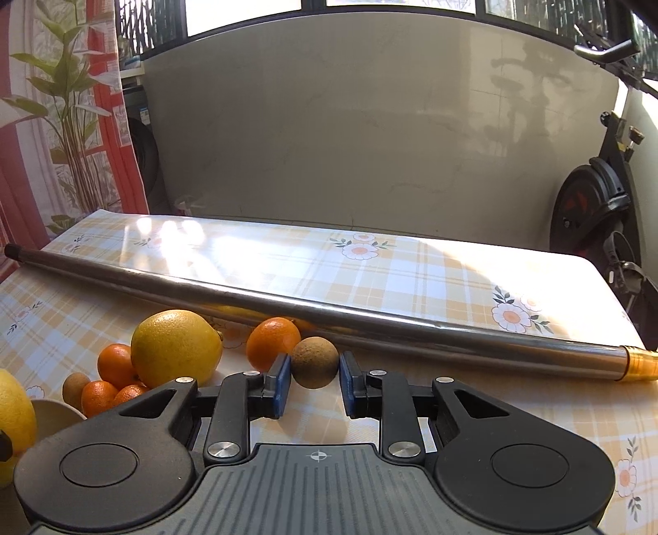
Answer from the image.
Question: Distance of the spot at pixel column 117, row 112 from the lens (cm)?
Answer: Looks like 74.5 cm.

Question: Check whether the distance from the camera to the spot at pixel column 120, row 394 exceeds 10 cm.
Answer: yes

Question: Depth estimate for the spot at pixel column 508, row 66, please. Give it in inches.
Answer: 31.3 in or so.

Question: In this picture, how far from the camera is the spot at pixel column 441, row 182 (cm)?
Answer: Depth: 120.2 cm.

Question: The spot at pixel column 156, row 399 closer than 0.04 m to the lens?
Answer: no

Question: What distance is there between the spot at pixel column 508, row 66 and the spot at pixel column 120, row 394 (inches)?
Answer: My estimate is 56.6 in.

